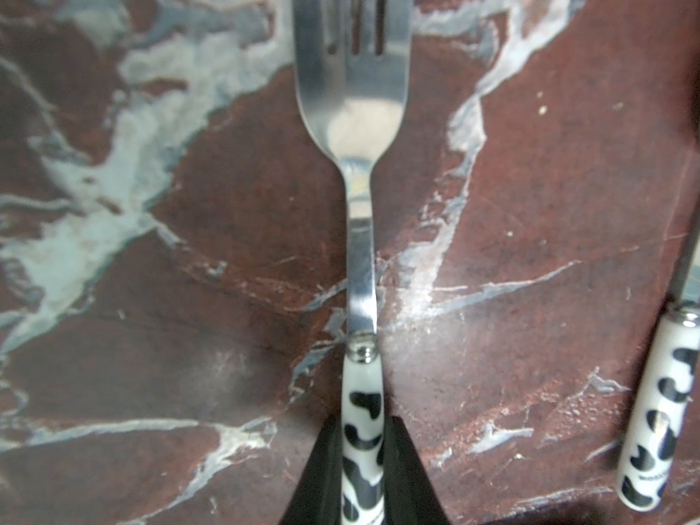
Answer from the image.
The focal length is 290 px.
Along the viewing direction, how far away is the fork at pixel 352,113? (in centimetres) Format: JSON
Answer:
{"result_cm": 6.3}
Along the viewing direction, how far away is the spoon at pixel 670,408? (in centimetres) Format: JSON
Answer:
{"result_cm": 9.9}
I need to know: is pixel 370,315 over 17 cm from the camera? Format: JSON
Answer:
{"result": false}
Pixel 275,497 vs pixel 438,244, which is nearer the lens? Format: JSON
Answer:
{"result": "pixel 438,244"}
